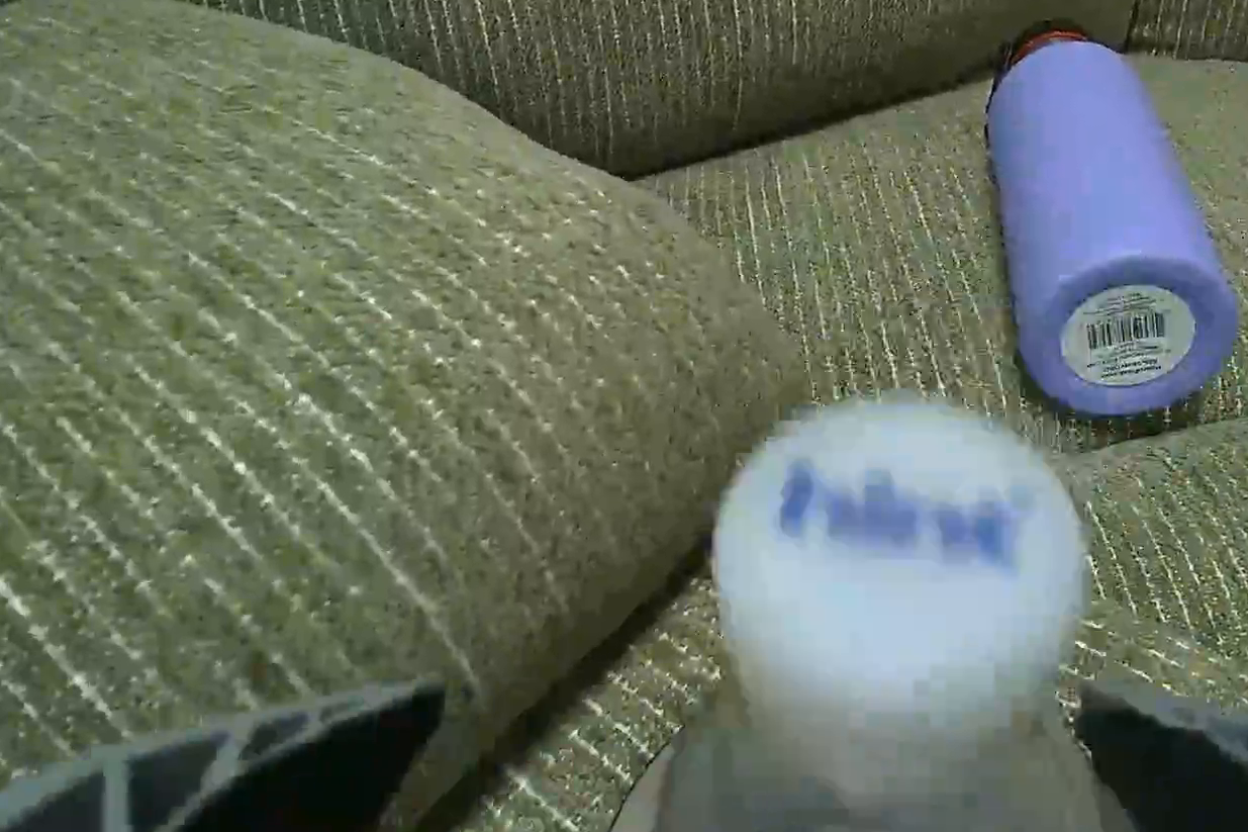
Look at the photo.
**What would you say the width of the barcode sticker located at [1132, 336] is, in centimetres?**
~4.5 centimetres

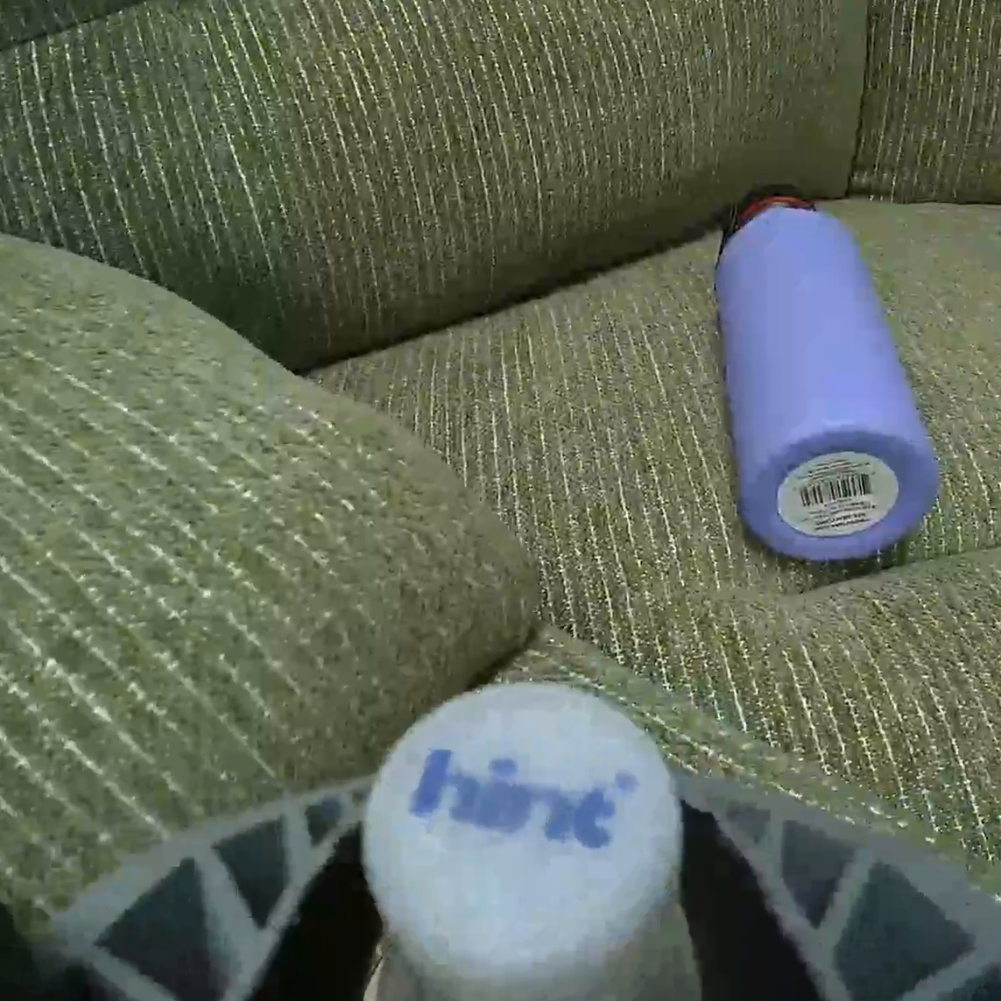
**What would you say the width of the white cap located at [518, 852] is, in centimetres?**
~3.6 centimetres

